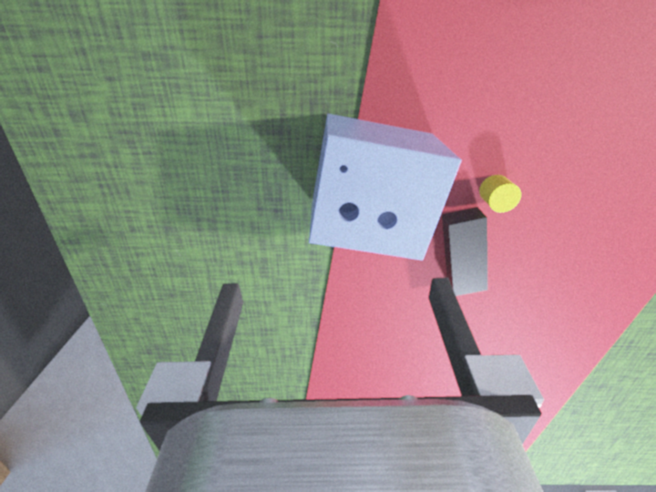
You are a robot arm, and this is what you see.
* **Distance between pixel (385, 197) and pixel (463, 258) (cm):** 9.5 cm
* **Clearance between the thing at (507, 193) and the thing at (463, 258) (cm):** 0.6 cm
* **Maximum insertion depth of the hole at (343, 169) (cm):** 0.4 cm
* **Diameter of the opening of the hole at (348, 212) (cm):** 1.1 cm
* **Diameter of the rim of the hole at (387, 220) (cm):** 1.1 cm
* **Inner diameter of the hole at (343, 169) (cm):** 0.4 cm
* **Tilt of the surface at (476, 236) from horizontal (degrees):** 0 deg
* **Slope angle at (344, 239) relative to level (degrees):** 0 deg
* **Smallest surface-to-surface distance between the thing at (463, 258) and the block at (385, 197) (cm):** 2.4 cm
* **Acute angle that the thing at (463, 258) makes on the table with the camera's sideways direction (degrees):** 76 deg
